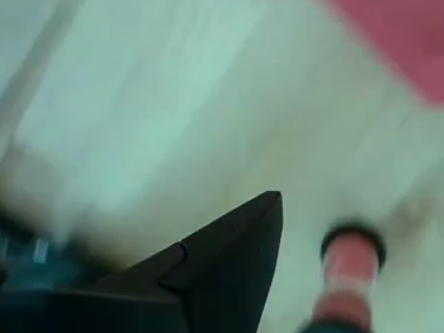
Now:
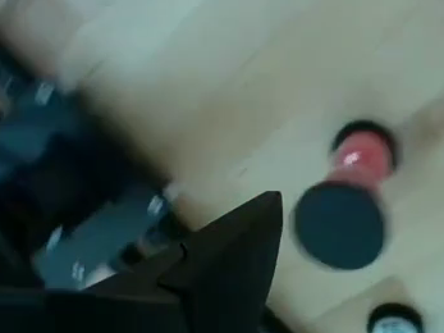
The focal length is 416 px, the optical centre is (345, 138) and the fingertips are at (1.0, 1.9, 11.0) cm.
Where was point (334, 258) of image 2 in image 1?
out of view
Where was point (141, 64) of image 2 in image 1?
[129, 202]
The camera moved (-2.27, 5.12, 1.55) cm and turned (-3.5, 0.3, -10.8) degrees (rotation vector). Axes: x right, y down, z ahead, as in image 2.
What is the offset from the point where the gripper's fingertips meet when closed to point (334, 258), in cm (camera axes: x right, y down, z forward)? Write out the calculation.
In image 1: out of view, so can't triangulate
Estimated depth ≈ 19.3 cm
Right of the camera = (x - centre x) * depth / focal length = (334 - 345) * 19.3 / 416 = -0.5 cm
Down from the camera = (y - centre y) * depth / focal length = (258 - 138) * 19.3 / 416 = 5.6 cm
Offset = (right, down, depth) - fingertips = (-0.5, 5.6, 19.3) - (1.0, 1.9, 11.0) = (-1.5, 3.7, 8.3) cm
Would the fingertips close on that exact spot? no
